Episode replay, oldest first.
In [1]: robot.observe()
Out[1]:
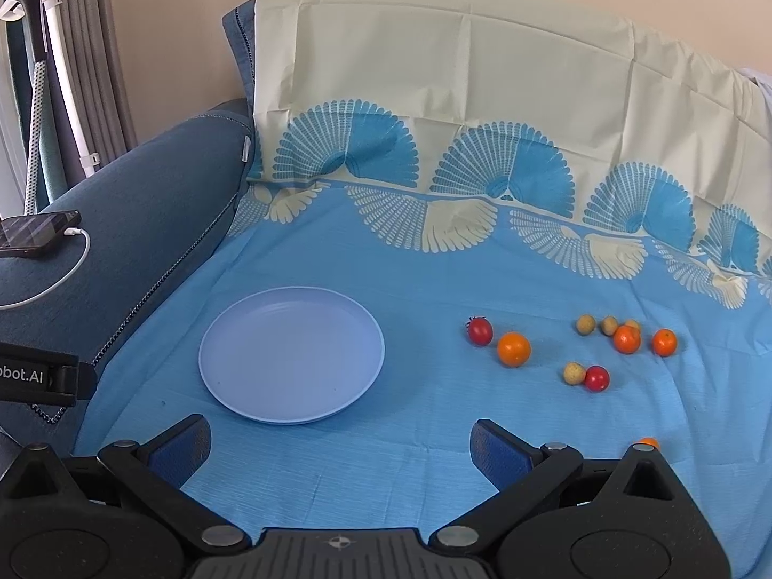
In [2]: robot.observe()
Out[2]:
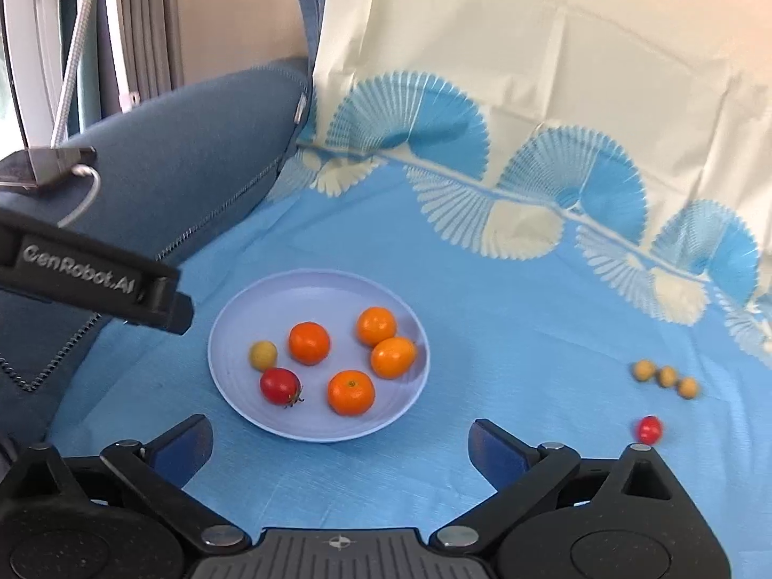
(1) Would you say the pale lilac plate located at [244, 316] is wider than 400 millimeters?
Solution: no
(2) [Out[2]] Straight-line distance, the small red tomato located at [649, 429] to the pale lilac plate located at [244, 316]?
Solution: 415 millimeters
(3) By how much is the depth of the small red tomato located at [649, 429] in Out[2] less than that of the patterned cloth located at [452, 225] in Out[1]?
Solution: 307 millimeters
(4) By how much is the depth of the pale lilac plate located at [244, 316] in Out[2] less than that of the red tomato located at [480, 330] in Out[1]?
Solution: 56 millimeters
